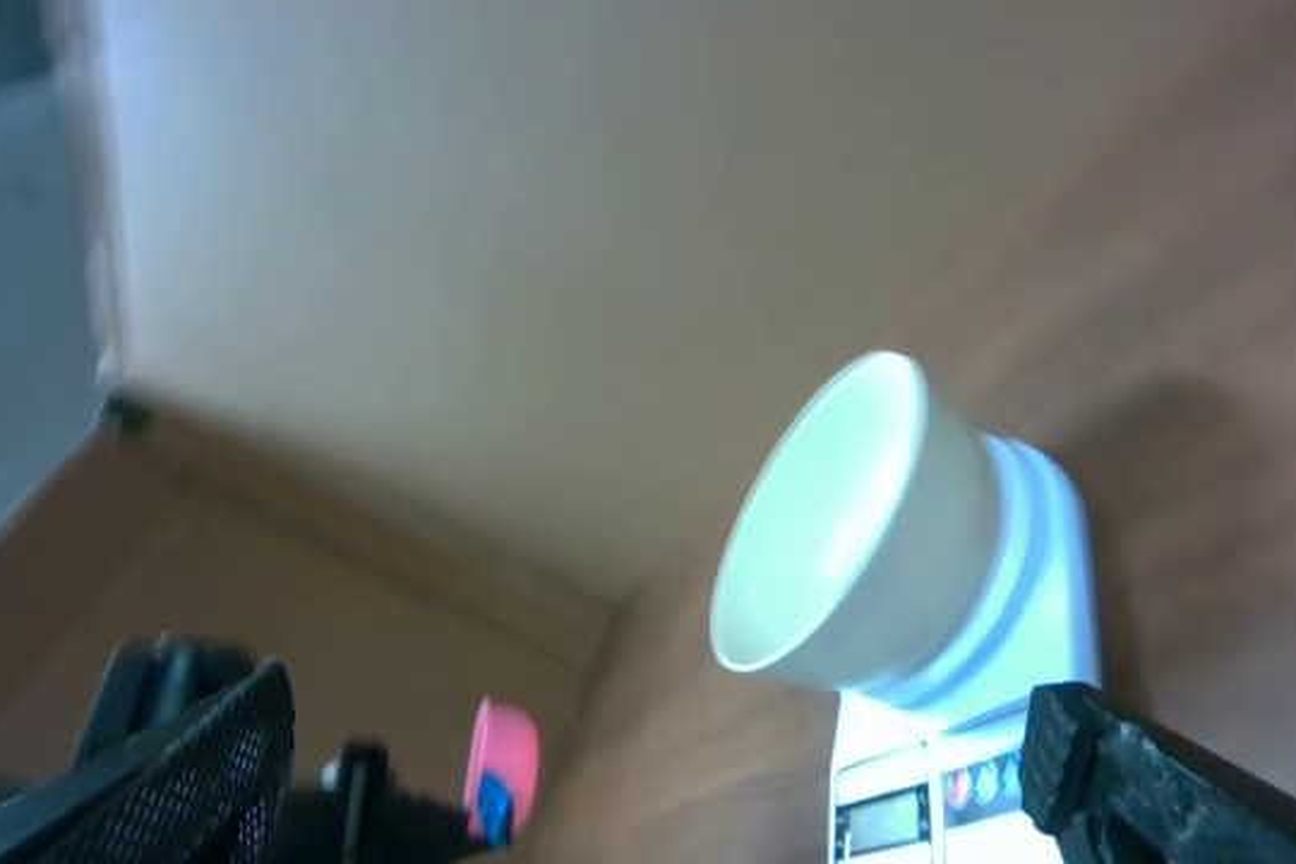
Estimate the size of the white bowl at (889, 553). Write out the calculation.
Real span ≈ 13.2 cm
Edge pixels: (794, 682), (936, 399)
Apparent span = √((936 − 794)² + (682 − 399)²) = 317 px
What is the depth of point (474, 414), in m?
0.935
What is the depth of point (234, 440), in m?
1.056
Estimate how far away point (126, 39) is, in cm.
68.5
